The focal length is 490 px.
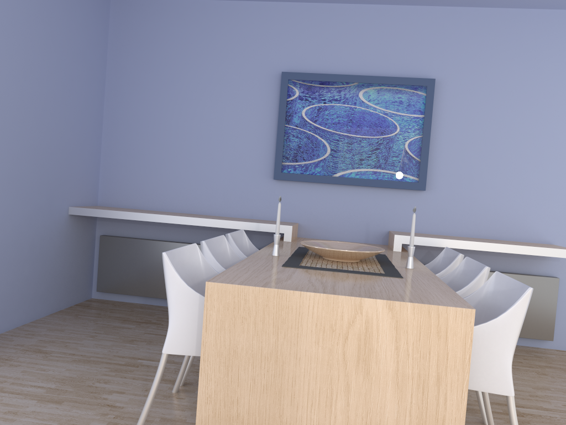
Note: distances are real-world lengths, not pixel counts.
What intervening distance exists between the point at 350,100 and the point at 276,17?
0.96 meters

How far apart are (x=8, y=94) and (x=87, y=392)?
1.97 metres

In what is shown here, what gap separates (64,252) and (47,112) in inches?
43.9

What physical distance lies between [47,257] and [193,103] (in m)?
1.73

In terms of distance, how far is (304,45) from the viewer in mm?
4141

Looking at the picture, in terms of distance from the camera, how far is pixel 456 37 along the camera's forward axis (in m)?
3.98

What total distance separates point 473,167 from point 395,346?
261 cm

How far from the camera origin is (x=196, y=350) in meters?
2.07

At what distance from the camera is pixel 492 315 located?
2275 millimetres

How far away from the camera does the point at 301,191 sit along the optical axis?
4181 millimetres

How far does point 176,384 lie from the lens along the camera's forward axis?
8.37 ft

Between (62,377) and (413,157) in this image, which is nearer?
(62,377)

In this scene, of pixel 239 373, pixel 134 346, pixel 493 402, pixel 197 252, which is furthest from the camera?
pixel 134 346

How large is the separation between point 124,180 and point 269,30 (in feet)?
5.97

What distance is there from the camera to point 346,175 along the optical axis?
4.06 meters

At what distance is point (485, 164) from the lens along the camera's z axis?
13.1 ft

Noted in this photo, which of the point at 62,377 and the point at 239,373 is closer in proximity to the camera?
the point at 239,373

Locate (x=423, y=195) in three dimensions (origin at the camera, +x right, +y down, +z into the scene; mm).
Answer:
(1162, -144, 4049)

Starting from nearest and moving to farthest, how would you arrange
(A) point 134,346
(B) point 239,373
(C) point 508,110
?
(B) point 239,373
(A) point 134,346
(C) point 508,110

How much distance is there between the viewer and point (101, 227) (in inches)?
174

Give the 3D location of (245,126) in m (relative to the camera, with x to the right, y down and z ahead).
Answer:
(-0.32, -0.74, 4.23)

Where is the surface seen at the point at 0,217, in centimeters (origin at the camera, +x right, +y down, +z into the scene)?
(-184, 3, 319)
